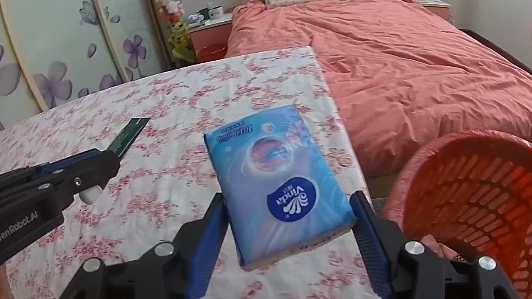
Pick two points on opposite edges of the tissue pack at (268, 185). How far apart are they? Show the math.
Real size ≈ 4.9 cm
Opposite edges: (224, 201), (328, 165)
Apparent size = √((328 - 224)² + (201 - 165)²) = 110 px
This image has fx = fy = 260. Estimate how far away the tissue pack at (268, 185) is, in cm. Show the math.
Distance = focal length · real size / apparent size = 260 · 4.9 / 110 = 11.6 cm
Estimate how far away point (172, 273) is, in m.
0.067
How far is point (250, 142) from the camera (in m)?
0.125
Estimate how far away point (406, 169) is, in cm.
24.6
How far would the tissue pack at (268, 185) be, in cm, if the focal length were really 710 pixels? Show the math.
Distance = focal length · real size / apparent size = 710 · 4.9 / 110 = 31.6 cm
